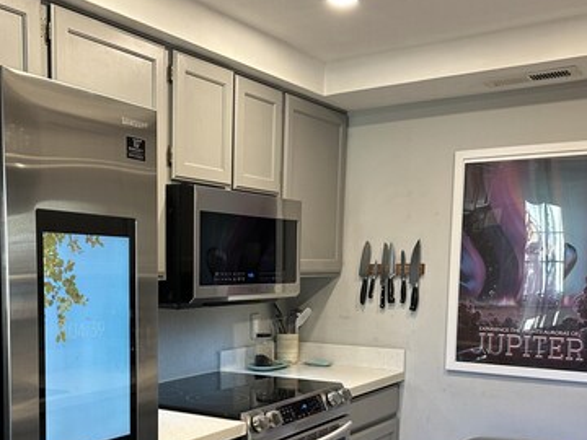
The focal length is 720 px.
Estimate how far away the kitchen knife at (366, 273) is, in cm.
364.3
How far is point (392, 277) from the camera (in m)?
3.562
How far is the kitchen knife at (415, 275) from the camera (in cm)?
348.2
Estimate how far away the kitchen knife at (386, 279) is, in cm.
358.6
